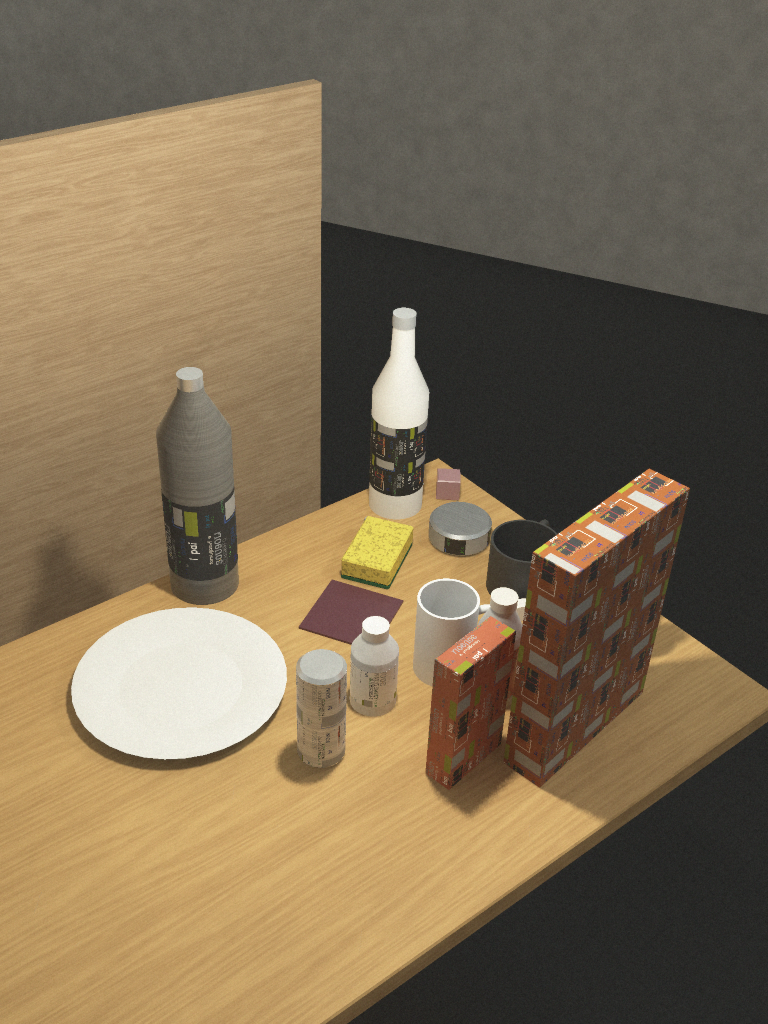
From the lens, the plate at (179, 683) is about 1.4 meters away.
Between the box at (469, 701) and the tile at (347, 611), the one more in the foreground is the box.
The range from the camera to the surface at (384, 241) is 4.5 meters.
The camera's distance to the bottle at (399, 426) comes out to 1.6 meters.
